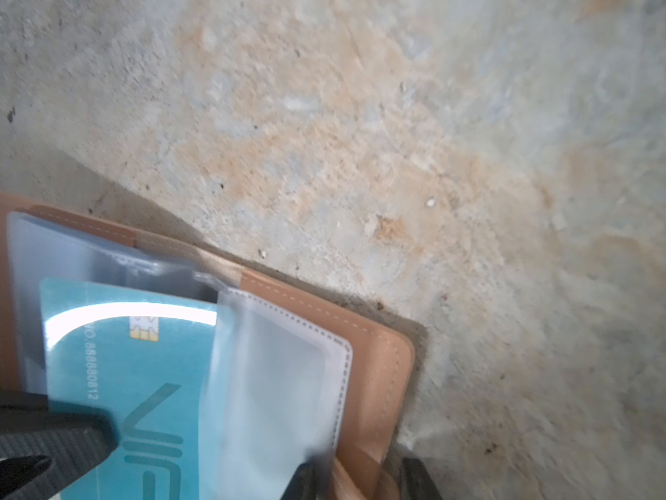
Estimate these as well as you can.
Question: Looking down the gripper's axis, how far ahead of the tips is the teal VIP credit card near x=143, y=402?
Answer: 22 millimeters

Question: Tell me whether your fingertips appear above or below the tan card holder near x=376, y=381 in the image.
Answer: below

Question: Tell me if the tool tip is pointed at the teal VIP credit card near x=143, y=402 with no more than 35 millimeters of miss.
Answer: no

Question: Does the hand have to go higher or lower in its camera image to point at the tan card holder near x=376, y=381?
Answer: up

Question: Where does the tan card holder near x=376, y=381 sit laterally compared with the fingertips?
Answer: right 4 millimeters

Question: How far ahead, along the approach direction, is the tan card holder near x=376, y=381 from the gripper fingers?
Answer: 9 millimeters

